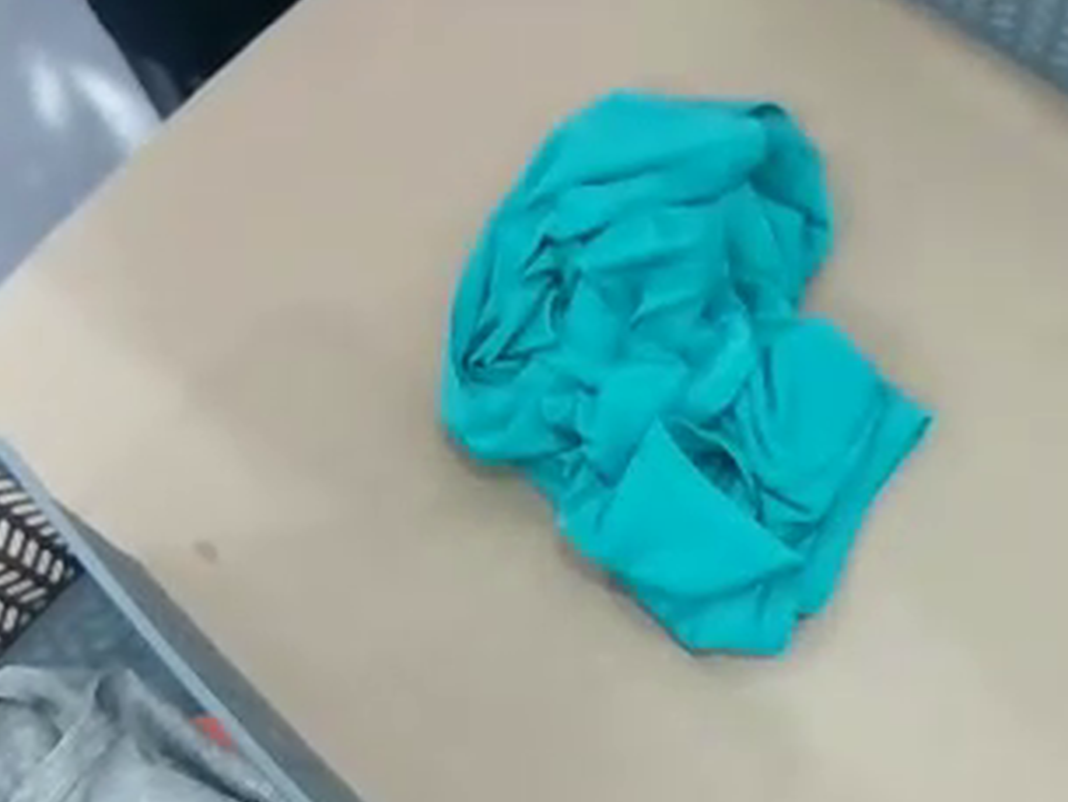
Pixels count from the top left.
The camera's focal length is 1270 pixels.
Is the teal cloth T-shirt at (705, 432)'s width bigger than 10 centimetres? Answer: yep
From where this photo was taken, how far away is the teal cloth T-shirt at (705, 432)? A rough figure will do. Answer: It's 50 centimetres away.
